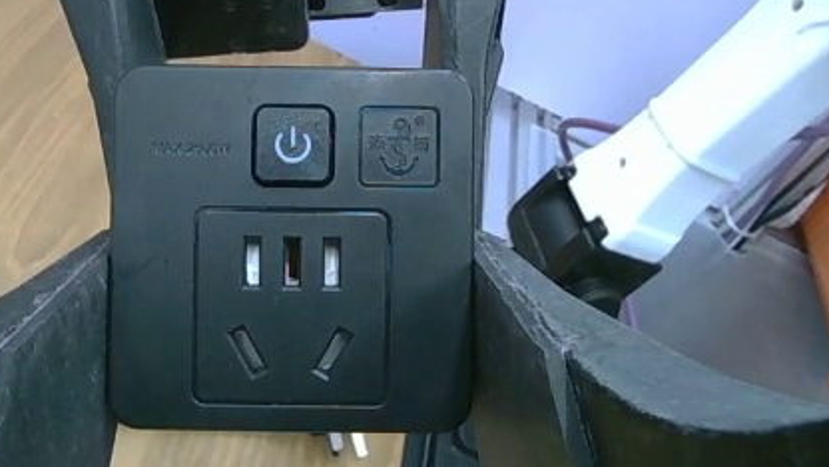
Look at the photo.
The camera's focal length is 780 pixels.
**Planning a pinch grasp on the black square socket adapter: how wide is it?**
around 2.3 in

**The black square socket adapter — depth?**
around 4.9 in

